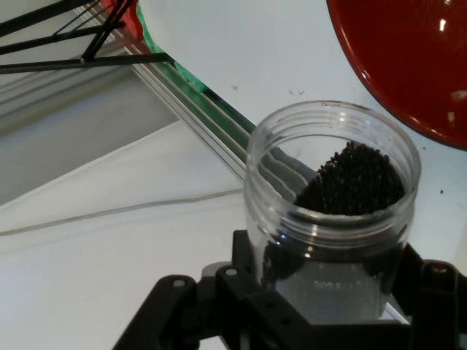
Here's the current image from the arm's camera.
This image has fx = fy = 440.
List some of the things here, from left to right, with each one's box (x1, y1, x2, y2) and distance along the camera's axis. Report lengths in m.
- black wire rack: [0, 0, 173, 74]; 0.929 m
- red plastic bag: [101, 0, 143, 40]; 1.015 m
- green plastic bag: [136, 4, 208, 93]; 0.864 m
- red plate: [328, 0, 467, 149]; 0.252 m

